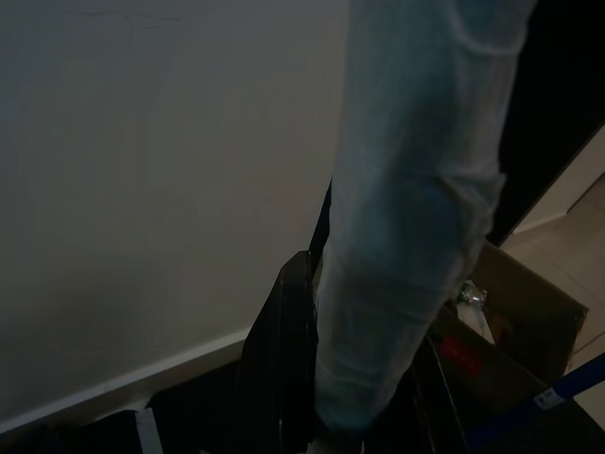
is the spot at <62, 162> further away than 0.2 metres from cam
Yes
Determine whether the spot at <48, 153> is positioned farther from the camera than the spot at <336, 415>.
Yes
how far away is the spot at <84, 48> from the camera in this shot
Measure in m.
0.276
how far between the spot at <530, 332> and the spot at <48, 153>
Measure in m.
1.044
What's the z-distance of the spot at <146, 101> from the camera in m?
0.325
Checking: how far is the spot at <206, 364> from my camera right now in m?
0.708
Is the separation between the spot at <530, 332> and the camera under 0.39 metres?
No
